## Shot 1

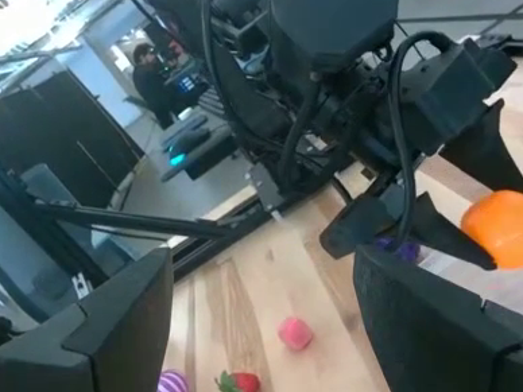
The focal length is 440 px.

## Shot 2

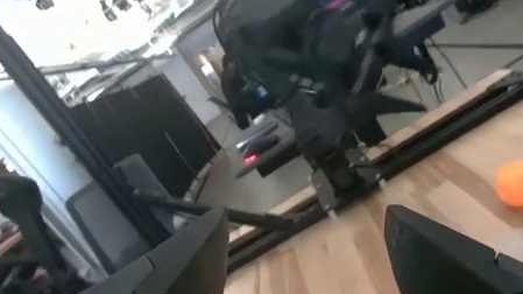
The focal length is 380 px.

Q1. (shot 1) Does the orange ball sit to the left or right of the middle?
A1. Right.

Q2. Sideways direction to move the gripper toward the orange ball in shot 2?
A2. Right.

